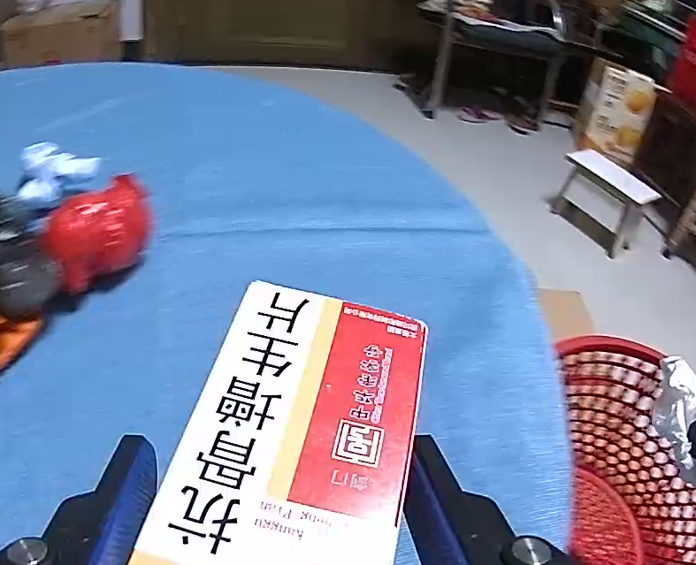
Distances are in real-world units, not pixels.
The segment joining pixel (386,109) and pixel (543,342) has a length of 2.1 metres.
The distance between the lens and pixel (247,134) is 0.5 metres.
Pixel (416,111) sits 2.3 metres from the camera.
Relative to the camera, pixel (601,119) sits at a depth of 2.1 metres.
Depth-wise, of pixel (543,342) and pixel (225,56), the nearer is pixel (543,342).
